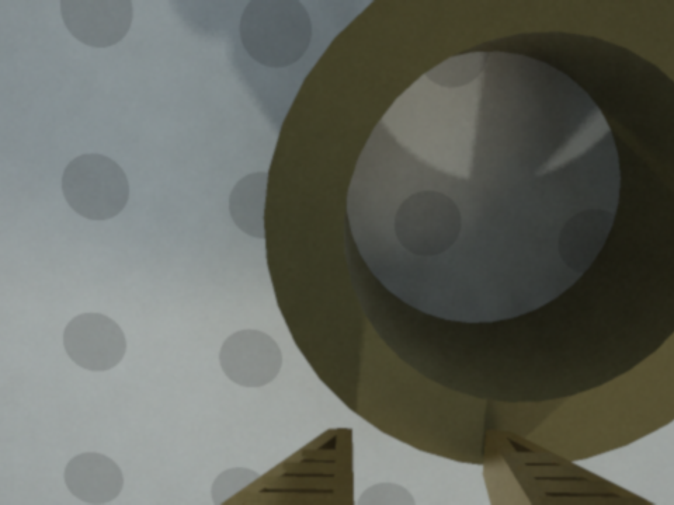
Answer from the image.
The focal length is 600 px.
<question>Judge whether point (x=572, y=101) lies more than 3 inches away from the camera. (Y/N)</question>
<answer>Y.</answer>
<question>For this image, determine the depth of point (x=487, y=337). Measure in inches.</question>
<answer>6.5 inches.</answer>
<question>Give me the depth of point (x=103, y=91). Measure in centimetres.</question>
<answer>16.3 centimetres.</answer>
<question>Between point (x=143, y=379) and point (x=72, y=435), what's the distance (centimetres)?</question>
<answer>3.1 centimetres.</answer>
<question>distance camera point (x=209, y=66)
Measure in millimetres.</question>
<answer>160 millimetres.</answer>
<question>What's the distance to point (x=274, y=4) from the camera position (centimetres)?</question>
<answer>15.6 centimetres.</answer>
